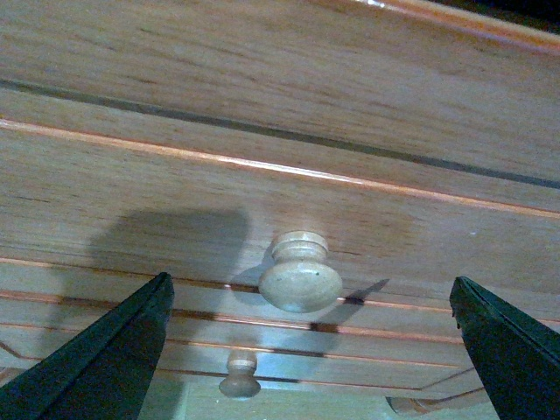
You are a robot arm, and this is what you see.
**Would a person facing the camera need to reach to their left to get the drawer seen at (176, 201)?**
no

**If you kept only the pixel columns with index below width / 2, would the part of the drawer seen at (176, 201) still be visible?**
yes

